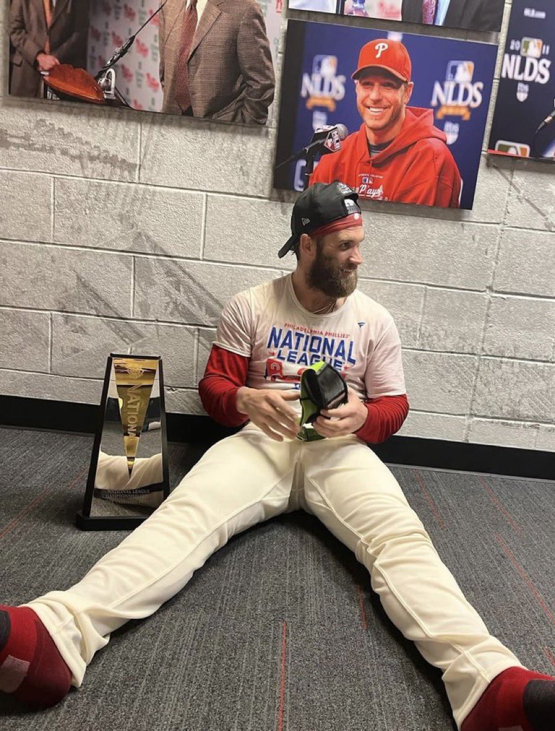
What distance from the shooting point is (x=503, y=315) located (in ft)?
7.12

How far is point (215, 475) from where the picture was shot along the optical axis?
1.46 m

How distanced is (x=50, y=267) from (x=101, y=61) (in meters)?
0.75

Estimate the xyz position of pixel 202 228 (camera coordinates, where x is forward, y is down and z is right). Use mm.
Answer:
(2143, -505, -276)

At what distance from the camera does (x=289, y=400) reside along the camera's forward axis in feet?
5.38

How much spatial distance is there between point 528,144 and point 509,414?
38.8 inches

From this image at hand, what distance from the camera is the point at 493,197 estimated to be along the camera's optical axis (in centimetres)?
210

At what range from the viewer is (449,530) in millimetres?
1768

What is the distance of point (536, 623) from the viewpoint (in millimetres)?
1339

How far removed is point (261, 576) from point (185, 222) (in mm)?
1296

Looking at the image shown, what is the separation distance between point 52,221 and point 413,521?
1.66 metres

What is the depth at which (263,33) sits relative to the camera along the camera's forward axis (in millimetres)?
2002

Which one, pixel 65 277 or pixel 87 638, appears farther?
pixel 65 277

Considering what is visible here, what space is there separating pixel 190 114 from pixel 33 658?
1754 mm

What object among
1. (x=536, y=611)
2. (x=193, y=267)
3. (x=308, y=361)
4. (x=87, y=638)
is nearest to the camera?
(x=87, y=638)

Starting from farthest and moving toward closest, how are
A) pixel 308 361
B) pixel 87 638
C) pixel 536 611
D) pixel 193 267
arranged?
1. pixel 193 267
2. pixel 308 361
3. pixel 536 611
4. pixel 87 638

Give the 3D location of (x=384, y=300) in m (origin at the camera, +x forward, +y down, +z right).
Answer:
(2.17, -0.24, 0.40)

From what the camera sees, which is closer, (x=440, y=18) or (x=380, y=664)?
(x=380, y=664)

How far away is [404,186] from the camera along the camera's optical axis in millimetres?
2078

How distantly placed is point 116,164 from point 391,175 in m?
0.99

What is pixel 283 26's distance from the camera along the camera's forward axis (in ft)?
6.57

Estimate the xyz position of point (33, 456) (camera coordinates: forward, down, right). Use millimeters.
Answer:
(2055, 321, -858)

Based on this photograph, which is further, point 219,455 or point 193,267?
point 193,267
